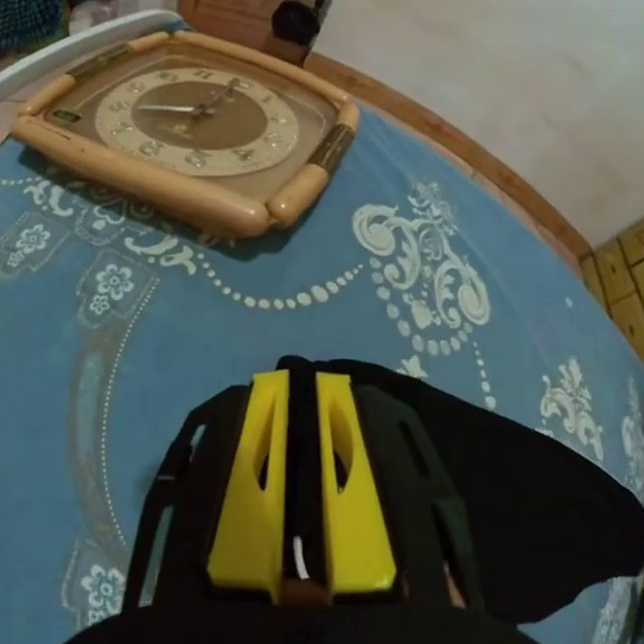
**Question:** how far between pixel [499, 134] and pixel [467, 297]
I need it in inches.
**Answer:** 79.5 in

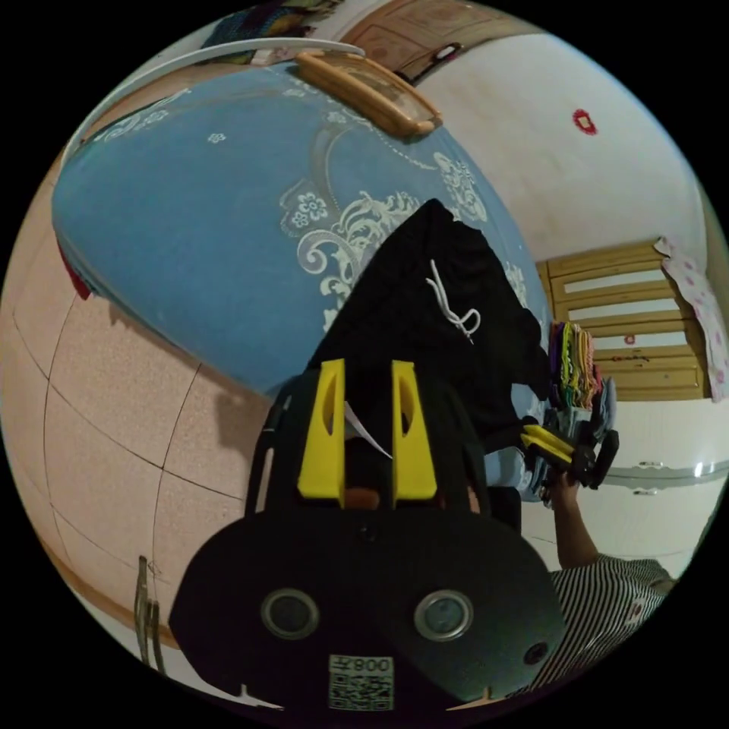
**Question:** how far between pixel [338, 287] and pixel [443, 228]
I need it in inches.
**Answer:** 9.0 in

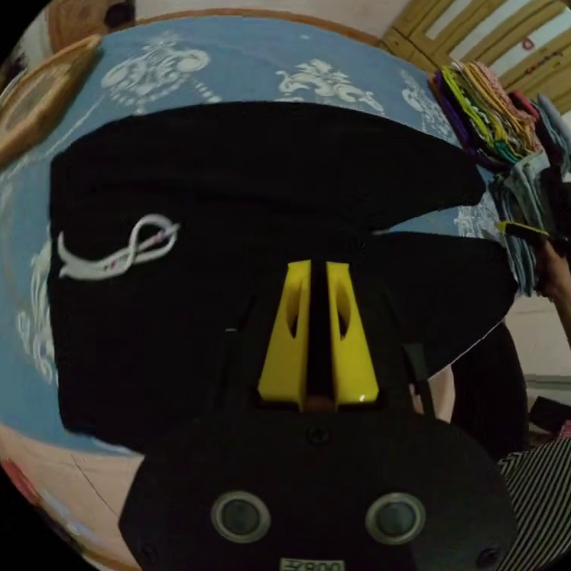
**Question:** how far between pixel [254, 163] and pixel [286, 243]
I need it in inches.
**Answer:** 4.6 in

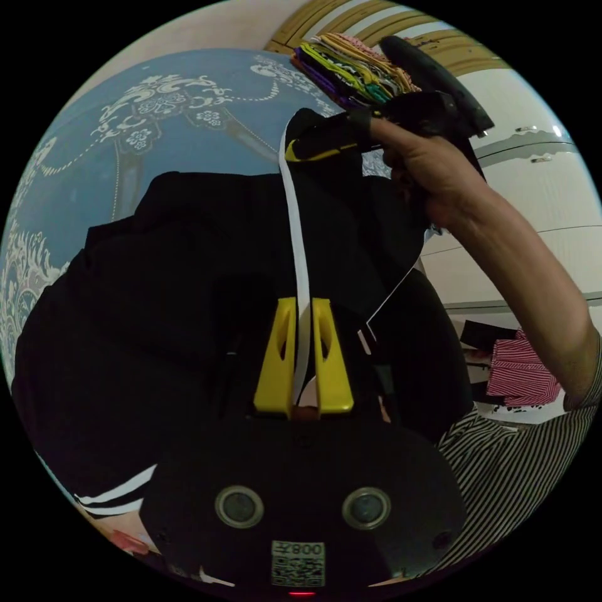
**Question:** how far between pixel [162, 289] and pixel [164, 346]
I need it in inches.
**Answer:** 1.6 in

